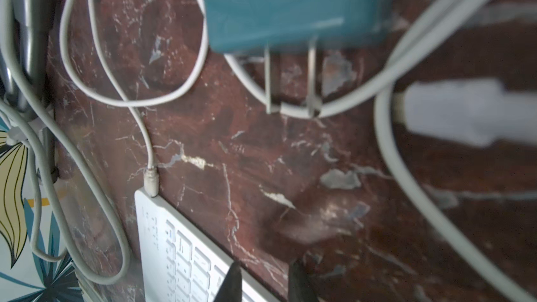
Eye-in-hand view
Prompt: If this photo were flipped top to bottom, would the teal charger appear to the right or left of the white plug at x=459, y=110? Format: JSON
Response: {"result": "left"}

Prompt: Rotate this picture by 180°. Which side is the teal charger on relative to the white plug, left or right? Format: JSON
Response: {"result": "right"}

